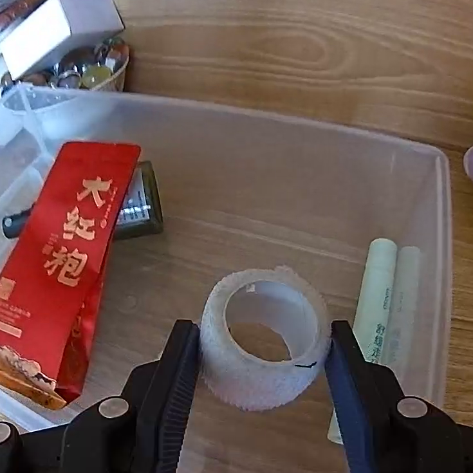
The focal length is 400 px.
Prompt: Tell me the move, in the camera's own directions (left/right, up/down, forward/back), that brings the white ribbed tape roll near (278, 300) to where the red packet near (35, 332) is.
Response: Left 0.102 m; down 0.022 m; forward 0.026 m.

Prompt: Would a 0.02 m gap between the fingers be too small for the white ribbed tape roll? Answer yes or no.
Response: Yes.

